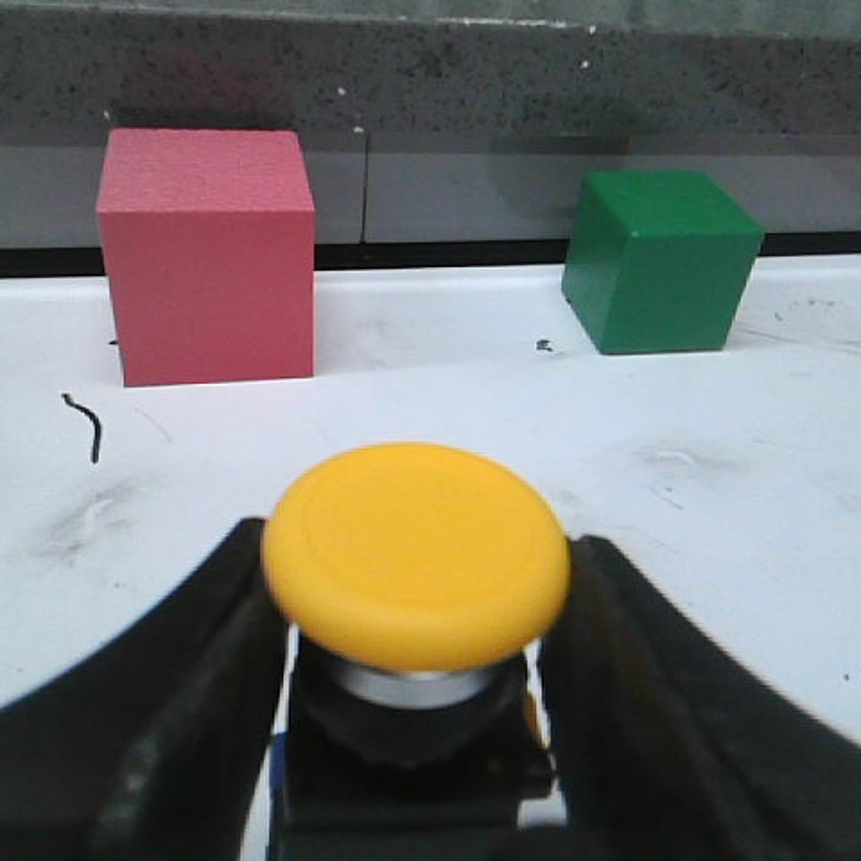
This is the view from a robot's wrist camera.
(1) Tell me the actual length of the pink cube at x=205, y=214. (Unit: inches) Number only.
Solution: 3.2
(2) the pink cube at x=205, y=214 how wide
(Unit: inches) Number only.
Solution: 2.3
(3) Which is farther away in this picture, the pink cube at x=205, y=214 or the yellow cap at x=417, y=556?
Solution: pink cube
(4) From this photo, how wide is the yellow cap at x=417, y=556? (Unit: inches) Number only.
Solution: 1.4
